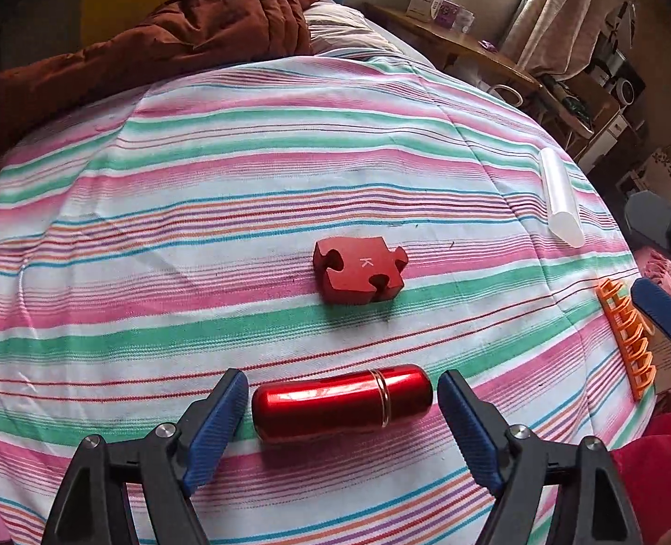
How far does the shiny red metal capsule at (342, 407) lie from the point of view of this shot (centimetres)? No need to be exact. 10
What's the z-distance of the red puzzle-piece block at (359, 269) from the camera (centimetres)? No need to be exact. 14
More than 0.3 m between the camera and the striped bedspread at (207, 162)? No
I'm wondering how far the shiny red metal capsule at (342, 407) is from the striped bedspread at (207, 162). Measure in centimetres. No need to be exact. 17
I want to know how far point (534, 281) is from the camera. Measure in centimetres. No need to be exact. 18
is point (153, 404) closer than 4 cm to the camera No
